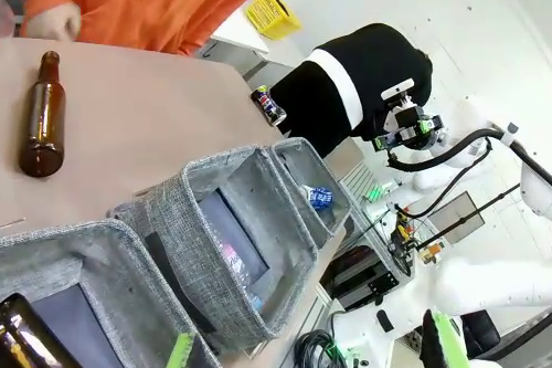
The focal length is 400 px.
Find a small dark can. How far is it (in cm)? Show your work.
Pixel: (262, 105)
Opposite edges: (256, 88), (281, 123)
Span in the image = sqrt((281 - 256)^2 + (123 - 88)^2) = 43 px
Real span: about 12.1 cm
Depth = focal length * real span / span in the image = 400 * 12.1 / 43 = 112.6 cm
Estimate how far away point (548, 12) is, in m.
2.276
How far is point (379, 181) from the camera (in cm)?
289.3
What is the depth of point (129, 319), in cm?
37.2
